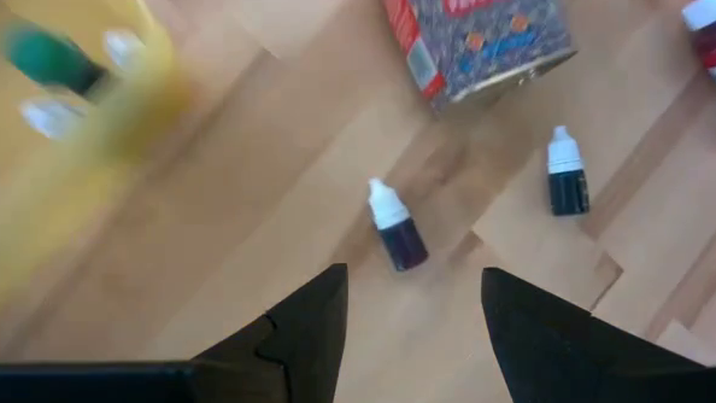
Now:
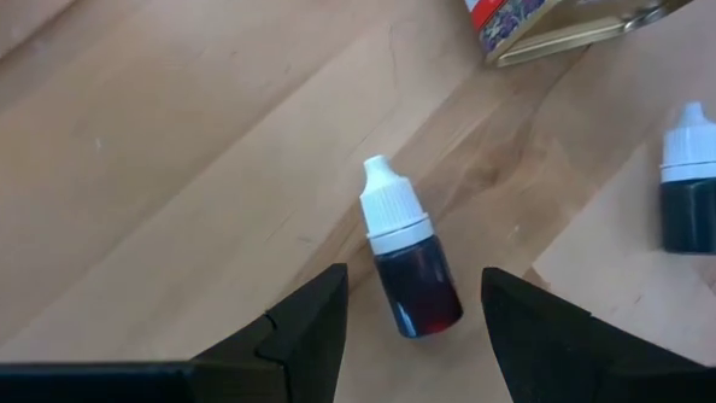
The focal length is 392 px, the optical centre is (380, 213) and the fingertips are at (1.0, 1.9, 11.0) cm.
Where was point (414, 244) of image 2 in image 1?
[399, 223]
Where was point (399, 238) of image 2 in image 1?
[390, 220]
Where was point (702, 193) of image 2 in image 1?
[567, 180]
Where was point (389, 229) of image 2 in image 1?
[385, 216]
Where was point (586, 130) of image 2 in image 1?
[500, 147]
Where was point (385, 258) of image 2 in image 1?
[383, 232]
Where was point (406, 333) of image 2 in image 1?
[397, 269]
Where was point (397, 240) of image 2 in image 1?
[389, 222]
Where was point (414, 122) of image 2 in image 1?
[395, 156]
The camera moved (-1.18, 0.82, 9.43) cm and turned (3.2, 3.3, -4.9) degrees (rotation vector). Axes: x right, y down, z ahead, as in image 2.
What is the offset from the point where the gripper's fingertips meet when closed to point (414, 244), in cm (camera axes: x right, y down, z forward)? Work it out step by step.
In image 1: (399, 223)
Lens distortion: small
With the camera's turn undone = (399, 223) rotated by (-3.2, -3.3, 4.9) degrees = (375, 246)
Parallax in x = 375 - 414 = -39 px
Pixels from centre = 375 - 380 = -5 px
Depth = (focal length * move right - pixels from centre * move ahead) / parallax = (392 * (-1.18) - (-5) * 9.43) / (-39) = (-462.56 - (-47.15)) / (-39) = -415.41 / (-39) = 10.7 cm
Right of the camera = (x - centre x) * depth / focal length = (414 - 380) * 10.7 / 392 = 0.9 cm
Down from the camera = (y - centre y) * depth / focal length = (244 - 213) * 10.7 / 392 = 0.8 cm
From the fingertips = (right, down, depth) - fingertips = (0.9, 0.8, 10.7) - (1.0, 1.9, 11.0) = (-0.1, -1.1, -0.3) cm
Between the fingers? maybe
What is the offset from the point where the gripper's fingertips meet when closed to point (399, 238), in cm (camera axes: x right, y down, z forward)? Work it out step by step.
In image 1: (390, 220)
Lens distortion: small
With the camera's turn undone = (390, 220) rotated by (-3.2, -3.3, 4.9) degrees = (366, 242)
Parallax in x = 366 - 399 = -33 px
Pixels from centre = 366 - 380 = -14 px
Depth = (focal length * move right - pixels from centre * move ahead) / parallax = (392 * (-1.18) - (-14) * 9.43) / (-33) = (-462.56 - (-132.02)) / (-33) = -330.54 / (-33) = 10.0 cm
Right of the camera = (x - centre x) * depth / focal length = (399 - 380) * 10.0 / 392 = 0.5 cm
Down from the camera = (y - centre y) * depth / focal length = (238 - 213) * 10.0 / 392 = 0.6 cm
From the fingertips = (right, down, depth) - fingertips = (0.5, 0.6, 10.0) - (1.0, 1.9, 11.0) = (-0.5, -1.3, -1.0) cm
Between the fingers? maybe
